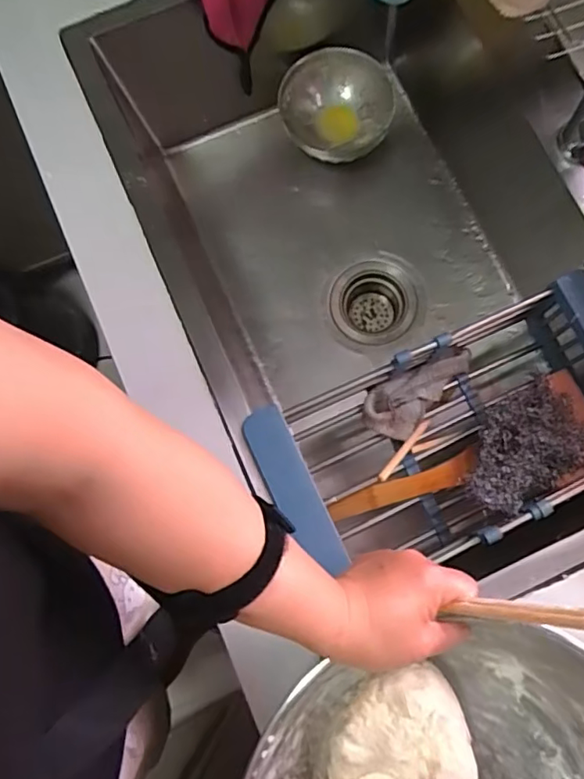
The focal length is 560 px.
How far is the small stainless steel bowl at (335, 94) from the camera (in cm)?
70.9
